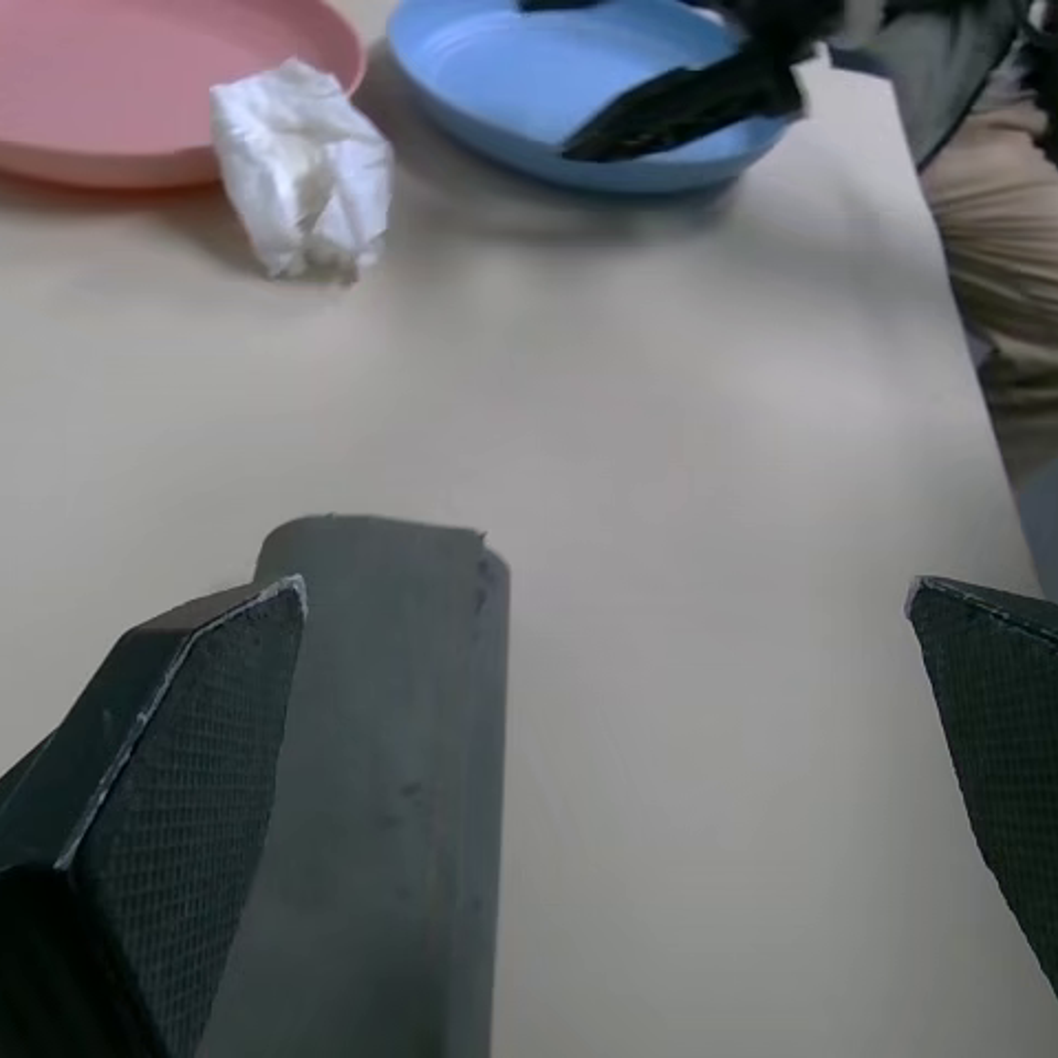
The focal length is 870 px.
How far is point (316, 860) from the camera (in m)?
0.156
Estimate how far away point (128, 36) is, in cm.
38.5
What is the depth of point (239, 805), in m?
0.080
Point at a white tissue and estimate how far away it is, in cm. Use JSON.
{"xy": [303, 159], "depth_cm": 29.7}
